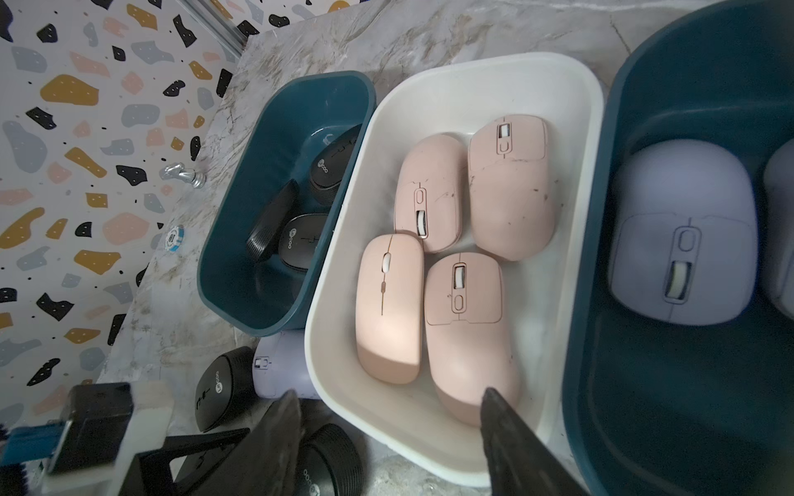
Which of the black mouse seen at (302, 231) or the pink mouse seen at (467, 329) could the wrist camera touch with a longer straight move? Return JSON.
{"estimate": "the black mouse"}
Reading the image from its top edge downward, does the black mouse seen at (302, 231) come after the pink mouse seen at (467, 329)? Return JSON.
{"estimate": "no"}
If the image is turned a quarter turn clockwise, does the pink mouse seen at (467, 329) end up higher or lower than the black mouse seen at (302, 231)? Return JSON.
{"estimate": "lower"}
